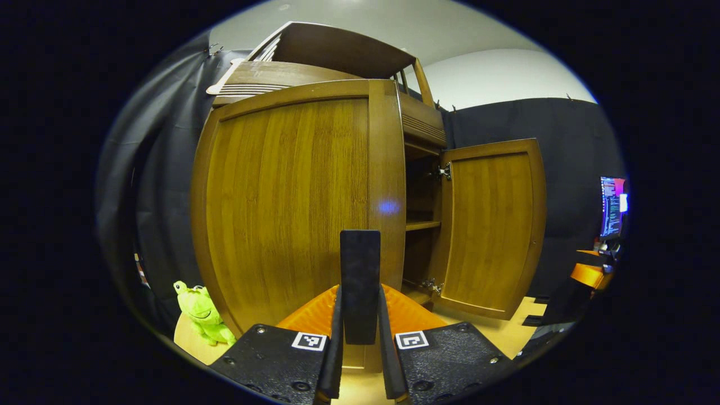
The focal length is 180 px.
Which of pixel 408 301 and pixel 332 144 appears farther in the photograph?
pixel 332 144

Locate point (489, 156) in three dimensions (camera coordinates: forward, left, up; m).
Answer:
(0.326, -0.306, 0.131)

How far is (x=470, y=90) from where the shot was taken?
999mm

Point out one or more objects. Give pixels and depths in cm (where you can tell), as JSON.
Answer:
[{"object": "green frog plush", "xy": [201, 311]}, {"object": "black handle", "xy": [360, 281], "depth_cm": 12.3}]

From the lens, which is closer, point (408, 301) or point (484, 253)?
point (408, 301)

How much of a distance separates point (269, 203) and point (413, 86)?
4.300ft

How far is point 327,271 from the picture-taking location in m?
0.154

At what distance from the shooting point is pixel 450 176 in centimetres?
41.4

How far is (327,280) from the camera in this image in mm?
154

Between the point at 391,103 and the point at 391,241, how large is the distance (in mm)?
161

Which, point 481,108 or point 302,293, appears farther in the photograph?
point 481,108

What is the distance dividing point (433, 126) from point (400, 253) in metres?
0.423

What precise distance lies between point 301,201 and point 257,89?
247 mm

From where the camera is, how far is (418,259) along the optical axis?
20.38 inches

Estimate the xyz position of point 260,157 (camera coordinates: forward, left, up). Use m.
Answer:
(0.148, 0.094, 0.053)

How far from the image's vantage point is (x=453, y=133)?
3.819ft

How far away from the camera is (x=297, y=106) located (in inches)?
6.01

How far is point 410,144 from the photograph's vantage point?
38.8cm
